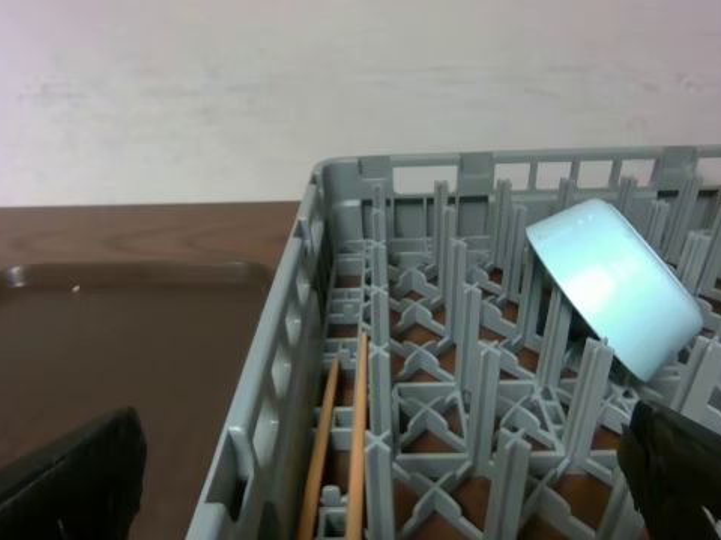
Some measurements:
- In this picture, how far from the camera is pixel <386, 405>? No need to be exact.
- 25 centimeters.
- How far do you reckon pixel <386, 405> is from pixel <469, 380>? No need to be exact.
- 8 centimeters.
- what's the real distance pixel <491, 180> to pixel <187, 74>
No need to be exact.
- 36 centimeters.
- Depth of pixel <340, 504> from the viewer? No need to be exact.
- 25 centimeters.
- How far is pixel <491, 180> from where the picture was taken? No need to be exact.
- 45 centimeters.
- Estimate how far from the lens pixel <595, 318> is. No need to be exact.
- 27 centimeters.
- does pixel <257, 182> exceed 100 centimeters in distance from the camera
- No.
